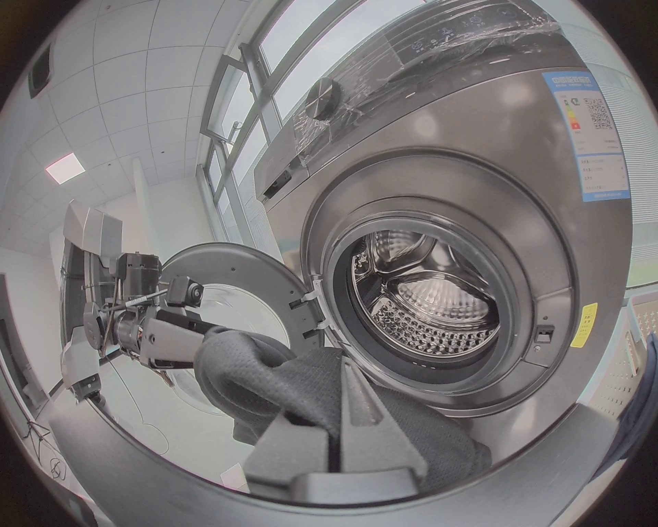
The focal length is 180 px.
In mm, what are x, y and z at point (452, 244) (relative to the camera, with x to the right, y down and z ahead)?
(125, -19, 160)

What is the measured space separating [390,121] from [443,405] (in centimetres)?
44.3

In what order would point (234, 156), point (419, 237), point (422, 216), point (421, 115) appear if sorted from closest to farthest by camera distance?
point (421, 115) → point (422, 216) → point (419, 237) → point (234, 156)

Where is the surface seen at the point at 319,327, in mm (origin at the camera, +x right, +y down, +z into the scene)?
(-23, 146, 386)

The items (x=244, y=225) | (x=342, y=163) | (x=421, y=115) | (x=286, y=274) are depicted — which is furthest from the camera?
(x=244, y=225)

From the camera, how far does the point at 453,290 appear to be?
44.2 cm

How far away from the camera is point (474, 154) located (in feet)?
0.369

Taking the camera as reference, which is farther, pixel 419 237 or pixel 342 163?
pixel 419 237

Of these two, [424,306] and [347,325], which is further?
[424,306]

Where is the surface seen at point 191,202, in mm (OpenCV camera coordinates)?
(-2925, -1270, 3052)

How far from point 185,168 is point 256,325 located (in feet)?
14.064

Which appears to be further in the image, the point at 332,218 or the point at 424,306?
the point at 424,306

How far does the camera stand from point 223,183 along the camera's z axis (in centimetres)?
251.3

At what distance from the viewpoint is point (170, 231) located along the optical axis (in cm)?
274.7

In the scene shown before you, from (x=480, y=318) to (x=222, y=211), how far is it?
4.026 meters

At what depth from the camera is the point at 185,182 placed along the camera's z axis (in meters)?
2.998

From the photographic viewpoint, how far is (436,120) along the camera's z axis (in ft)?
0.393

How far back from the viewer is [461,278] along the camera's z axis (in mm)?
410

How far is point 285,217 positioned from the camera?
36.1 centimetres

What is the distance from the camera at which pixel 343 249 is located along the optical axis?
28.0 centimetres

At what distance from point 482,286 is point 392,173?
41.0 cm

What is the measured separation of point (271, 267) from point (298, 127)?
0.256m

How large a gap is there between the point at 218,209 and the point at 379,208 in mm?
4049
